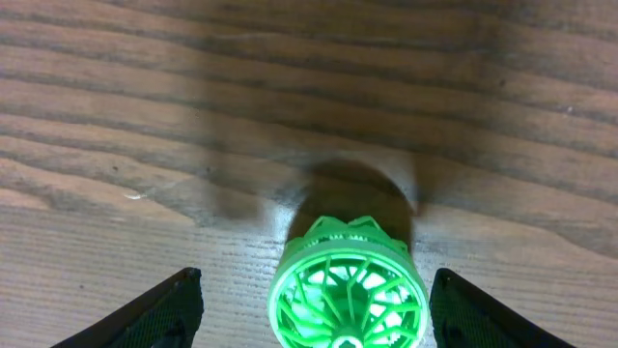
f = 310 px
Q1. depth from camera for the spot at pixel column 82, row 130
A1. 11.3 centimetres

Q2. How far is the spot at pixel column 229, row 217 from me, looking through this camera?
A2. 11.8 centimetres

Q3. What's the distance to the spot at pixel column 370, row 63 from the camera position?
A3. 9.8 centimetres

Q4. I need the actual distance from the spot at pixel column 82, row 130 to the spot at pixel column 370, row 63, not the on-screen one.
A4. 10.4 centimetres

Q5. distance from camera to the spot at pixel column 86, row 42?
A5. 10.3 centimetres

Q6. Estimate the distance from the camera to the spot at pixel column 456, row 89.
A6. 9.8 centimetres

Q7. Less than 24 centimetres between the lens and the spot at pixel column 485, row 272? (Y/N)
A7. Y

Q8. Can you estimate how far the spot at pixel column 210, row 229 is from the spot at pixel column 485, row 272?
A8. 10.5 centimetres

